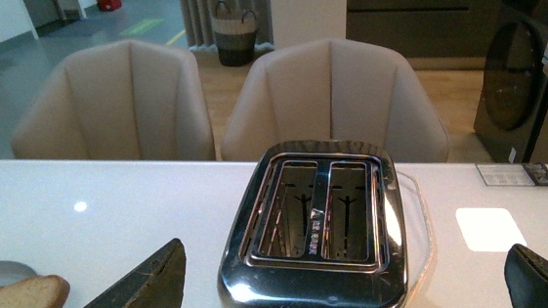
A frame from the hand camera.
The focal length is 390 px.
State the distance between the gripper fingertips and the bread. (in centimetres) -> 44.1 centimeters from the fingertips.
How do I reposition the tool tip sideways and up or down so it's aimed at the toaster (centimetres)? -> Jog 0.7 centimeters left and 14.9 centimeters down.
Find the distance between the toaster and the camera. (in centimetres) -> Depth: 29.0 centimeters.
